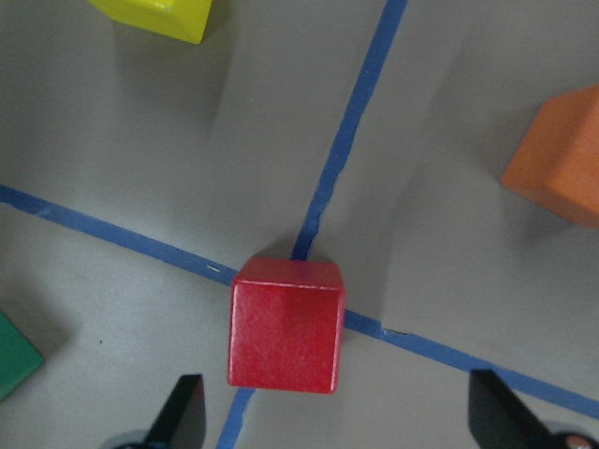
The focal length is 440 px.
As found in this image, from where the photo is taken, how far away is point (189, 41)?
0.22 metres

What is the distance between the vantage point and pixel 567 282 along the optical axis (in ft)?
0.76

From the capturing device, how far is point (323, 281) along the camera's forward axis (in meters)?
0.19

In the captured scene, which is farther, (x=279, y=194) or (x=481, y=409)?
(x=279, y=194)

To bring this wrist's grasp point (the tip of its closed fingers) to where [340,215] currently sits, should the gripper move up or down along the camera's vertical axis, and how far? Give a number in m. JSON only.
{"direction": "up", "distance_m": 0.062}

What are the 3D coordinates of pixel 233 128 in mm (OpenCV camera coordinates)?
(-35, -50, 227)

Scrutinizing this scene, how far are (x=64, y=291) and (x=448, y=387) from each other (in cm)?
22.0

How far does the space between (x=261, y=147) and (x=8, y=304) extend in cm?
16.8

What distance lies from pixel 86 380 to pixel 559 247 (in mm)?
270

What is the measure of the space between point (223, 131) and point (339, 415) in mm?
169

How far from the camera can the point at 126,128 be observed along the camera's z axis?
22.9 centimetres

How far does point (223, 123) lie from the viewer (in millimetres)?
226

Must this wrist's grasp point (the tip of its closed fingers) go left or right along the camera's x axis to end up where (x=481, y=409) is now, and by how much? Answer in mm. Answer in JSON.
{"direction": "right", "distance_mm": 44}

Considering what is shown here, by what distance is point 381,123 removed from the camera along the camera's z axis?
22.3 centimetres

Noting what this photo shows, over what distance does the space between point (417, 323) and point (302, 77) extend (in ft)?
0.47

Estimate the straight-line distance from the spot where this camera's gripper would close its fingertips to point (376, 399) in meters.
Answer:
0.10

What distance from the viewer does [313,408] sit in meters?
0.24

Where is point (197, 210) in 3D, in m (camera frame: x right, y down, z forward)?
(-0.055, -0.008, 0.233)

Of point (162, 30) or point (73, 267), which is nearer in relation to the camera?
point (162, 30)

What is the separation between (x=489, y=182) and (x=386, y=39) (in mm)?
90

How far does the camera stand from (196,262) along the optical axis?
0.776 ft

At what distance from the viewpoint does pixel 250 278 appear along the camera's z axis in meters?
0.19

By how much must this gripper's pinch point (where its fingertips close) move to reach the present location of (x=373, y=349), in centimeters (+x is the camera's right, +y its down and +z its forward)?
(2.8, 1.1, 7.9)

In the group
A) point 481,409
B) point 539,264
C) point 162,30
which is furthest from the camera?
point 539,264

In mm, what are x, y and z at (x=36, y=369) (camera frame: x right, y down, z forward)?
(-149, 81, 243)

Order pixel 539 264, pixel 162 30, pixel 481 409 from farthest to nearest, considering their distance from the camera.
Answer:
pixel 539 264, pixel 162 30, pixel 481 409
